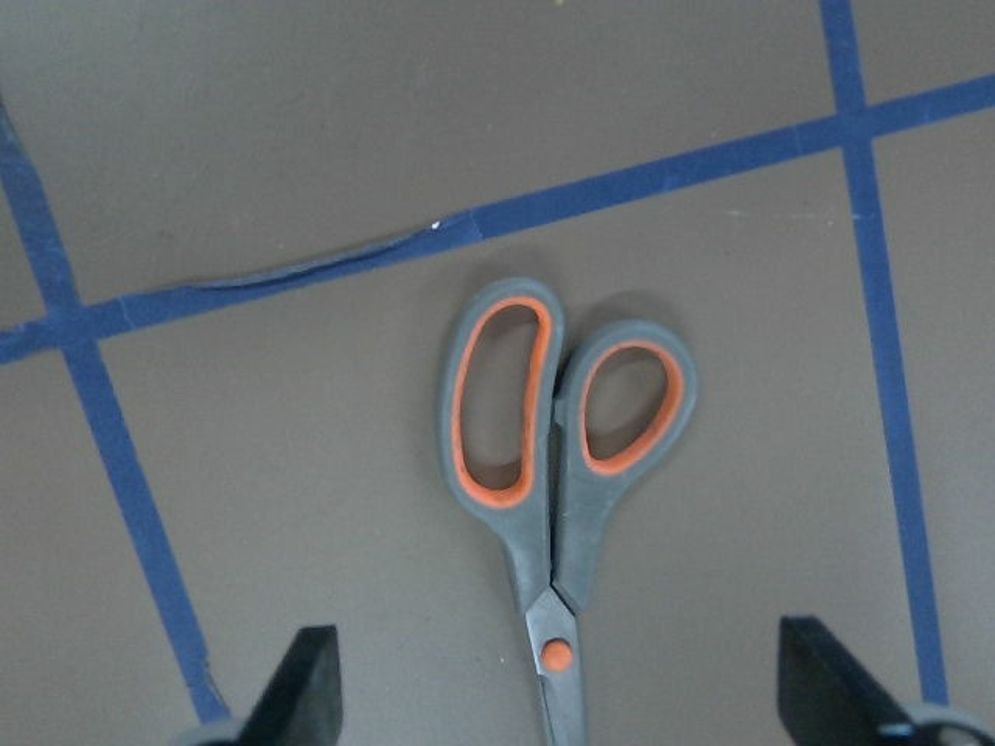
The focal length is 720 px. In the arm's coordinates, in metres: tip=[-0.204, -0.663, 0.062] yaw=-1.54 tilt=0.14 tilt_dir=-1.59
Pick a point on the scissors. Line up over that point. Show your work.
Scissors: at (551, 536)
Spot straight below the gripper: (514, 545)
Error right in the picture ≈ 0.012 m
Error up in the picture ≈ 0.000 m
Picture right, in the arm's axes = (cos(yaw), sin(yaw)) = (cos(-1.54), sin(-1.54)) = (0.031, -1.000)
Picture up, in the arm's axes = (-sin(yaw), cos(yaw)) = (1.000, 0.031)
Move = error right × picture right + error up × picture up = 0.012 × (0.031, -1.000) + 0.000 × (1.000, 0.031) = (0.000, -0.012) m
Target = tip + move = (-0.204, -0.663) + (0.000, -0.012) = (-0.204, -0.675) m
Distance to move = √(0.000² + (-0.012)²) = 0.012 m
Already lined up (within 0.02 m)? 0.012 < 0.02, so yes
